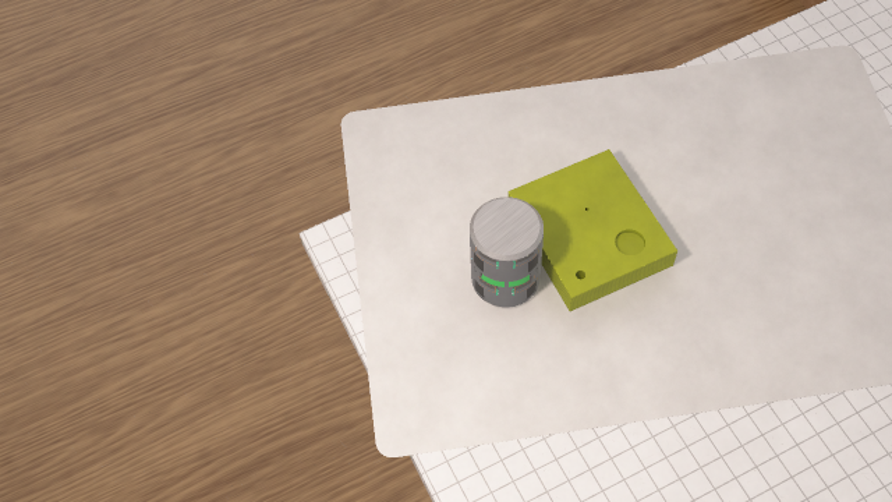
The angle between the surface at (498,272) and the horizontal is 90 deg.
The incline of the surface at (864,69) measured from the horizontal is 2 deg.
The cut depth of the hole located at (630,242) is 0.6 centimeters.
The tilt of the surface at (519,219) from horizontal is 0 deg.
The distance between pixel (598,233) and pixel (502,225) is 13.4 centimeters.
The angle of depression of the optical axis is 60 deg.
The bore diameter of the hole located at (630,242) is 3.2 centimeters.
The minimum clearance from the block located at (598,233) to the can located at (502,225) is 0.6 centimeters.
